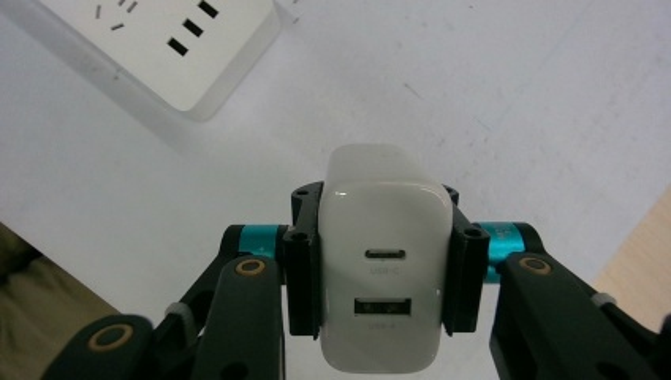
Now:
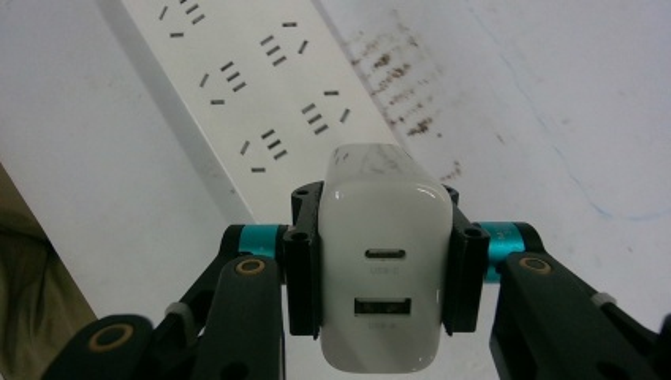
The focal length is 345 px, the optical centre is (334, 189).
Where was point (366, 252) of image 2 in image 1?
moved
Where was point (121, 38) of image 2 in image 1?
out of view
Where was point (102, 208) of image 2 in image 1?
out of view
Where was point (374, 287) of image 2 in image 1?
moved
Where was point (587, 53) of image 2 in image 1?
out of view
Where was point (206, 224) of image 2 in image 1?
[102, 115]
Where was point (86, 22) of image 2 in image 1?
out of view
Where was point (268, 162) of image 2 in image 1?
[124, 17]
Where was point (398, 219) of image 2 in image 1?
moved
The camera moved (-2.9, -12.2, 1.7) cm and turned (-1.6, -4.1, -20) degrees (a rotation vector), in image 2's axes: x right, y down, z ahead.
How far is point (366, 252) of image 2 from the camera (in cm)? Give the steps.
In image 1: it moved, so can't triangulate
Depth: about 7.9 cm
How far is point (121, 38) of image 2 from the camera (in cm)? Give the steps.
In image 1: out of view, so can't triangulate
Depth: about 21.1 cm
